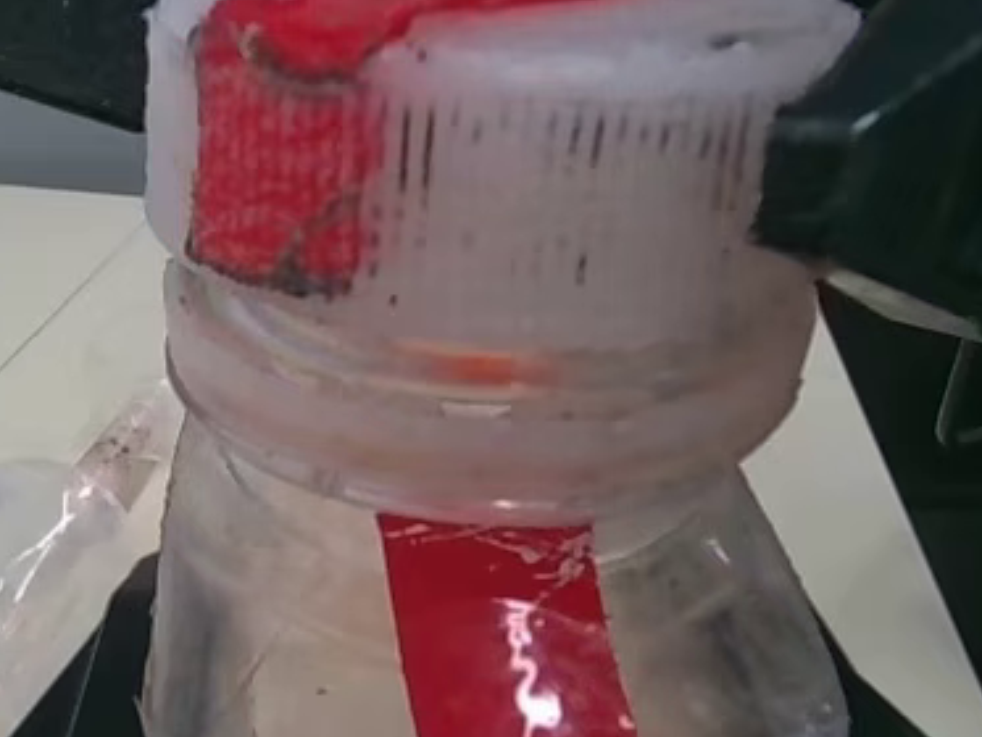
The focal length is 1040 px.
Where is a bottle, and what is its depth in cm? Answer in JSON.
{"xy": [496, 714], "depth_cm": 5.6}
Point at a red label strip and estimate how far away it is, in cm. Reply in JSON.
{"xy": [509, 661], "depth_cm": 5.7}
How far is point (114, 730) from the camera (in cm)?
6.6
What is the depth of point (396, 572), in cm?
5.9
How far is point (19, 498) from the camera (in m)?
0.321
